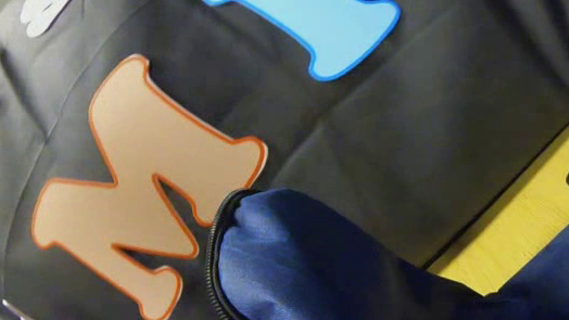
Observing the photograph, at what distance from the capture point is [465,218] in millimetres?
406

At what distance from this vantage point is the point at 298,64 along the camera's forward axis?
0.37 metres

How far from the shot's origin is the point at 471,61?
0.36 metres

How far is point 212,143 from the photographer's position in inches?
15.44

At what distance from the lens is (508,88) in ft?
1.19

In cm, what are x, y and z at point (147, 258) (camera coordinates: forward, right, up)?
(41.5, -21.1, -13.4)

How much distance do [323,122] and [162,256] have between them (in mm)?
292

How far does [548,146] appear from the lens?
1.225 ft

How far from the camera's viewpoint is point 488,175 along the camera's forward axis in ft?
1.28

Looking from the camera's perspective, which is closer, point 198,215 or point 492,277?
point 492,277

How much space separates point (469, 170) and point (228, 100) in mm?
331

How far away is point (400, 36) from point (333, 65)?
3.50 inches

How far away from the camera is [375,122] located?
1.260ft

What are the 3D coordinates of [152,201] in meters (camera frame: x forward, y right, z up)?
(0.401, -0.182, -0.045)

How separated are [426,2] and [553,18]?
0.618 ft

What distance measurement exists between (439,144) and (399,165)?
2.39 inches

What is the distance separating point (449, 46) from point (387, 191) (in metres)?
0.23

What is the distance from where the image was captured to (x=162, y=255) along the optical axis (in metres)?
0.42

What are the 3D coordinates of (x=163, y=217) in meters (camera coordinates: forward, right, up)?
(0.407, -0.169, -0.071)
